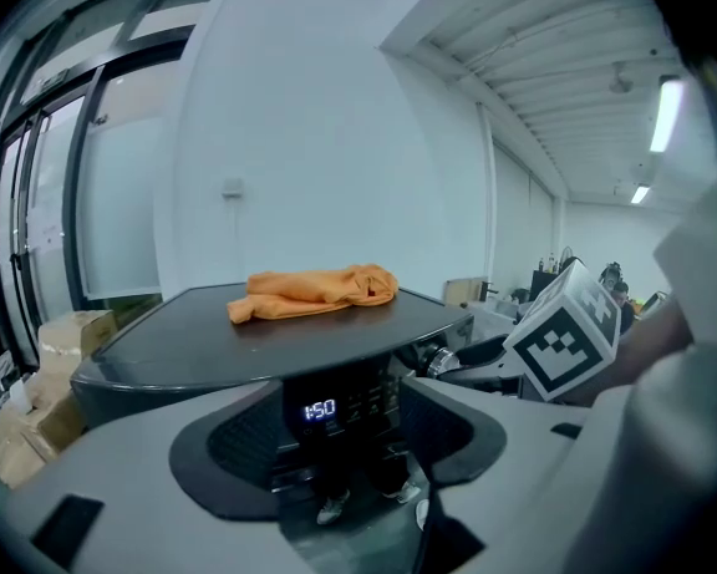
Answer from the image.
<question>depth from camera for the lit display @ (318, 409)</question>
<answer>16.9 centimeters</answer>
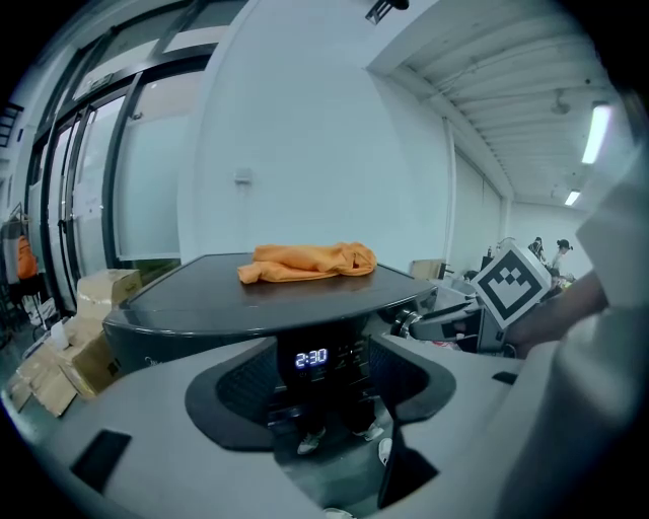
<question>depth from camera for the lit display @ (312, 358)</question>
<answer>17.2 centimeters</answer>
